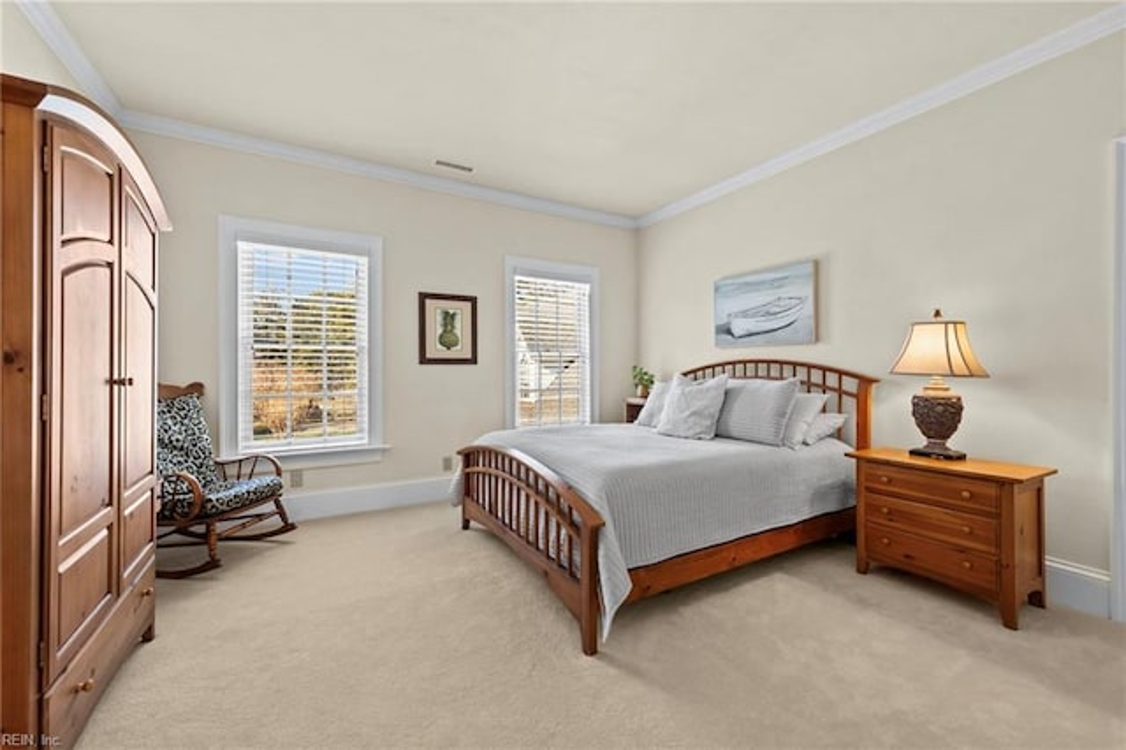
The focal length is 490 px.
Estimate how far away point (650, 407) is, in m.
4.129
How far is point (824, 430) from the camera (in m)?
3.307
